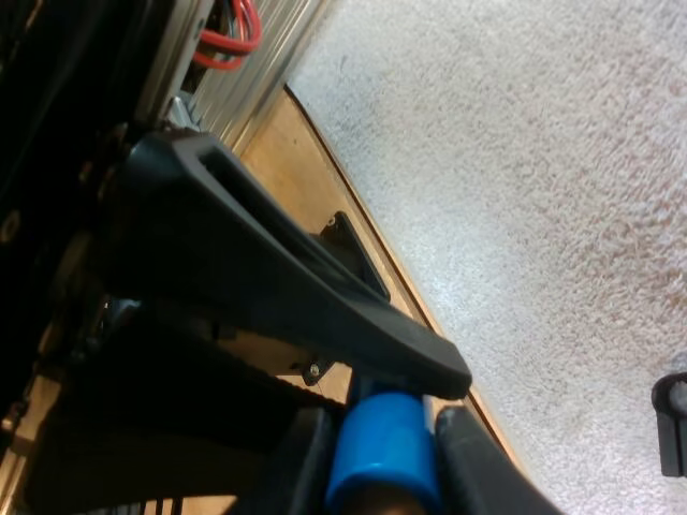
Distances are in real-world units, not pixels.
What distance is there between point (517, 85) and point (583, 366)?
147mm

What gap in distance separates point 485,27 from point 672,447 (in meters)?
0.234

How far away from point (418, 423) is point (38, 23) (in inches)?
3.40

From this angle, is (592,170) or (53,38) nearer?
(53,38)

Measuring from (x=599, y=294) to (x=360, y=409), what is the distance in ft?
0.690

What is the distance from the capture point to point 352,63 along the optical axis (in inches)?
17.44

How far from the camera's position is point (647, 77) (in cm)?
29.1

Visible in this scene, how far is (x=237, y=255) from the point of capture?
0.106 m

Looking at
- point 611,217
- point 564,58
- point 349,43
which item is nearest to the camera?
point 611,217

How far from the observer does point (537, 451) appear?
310 mm

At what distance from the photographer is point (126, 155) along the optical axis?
0.109m

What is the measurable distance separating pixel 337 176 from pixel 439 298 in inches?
4.94

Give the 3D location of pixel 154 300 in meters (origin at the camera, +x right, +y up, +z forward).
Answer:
(-0.032, -0.005, 0.106)

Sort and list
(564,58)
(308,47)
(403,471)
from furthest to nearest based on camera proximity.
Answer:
(308,47)
(564,58)
(403,471)

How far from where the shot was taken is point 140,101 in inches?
4.39

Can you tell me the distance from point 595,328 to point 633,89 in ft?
0.357

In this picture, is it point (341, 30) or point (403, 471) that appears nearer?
point (403, 471)

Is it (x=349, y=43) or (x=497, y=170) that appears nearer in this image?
(x=497, y=170)

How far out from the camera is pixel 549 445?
30.6 centimetres

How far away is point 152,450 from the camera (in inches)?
4.71

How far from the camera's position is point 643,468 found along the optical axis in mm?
274

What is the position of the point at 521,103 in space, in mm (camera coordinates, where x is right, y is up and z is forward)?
(87, 85, 339)

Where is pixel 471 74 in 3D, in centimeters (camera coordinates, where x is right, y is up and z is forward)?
(6.7, 10.8, 36.5)
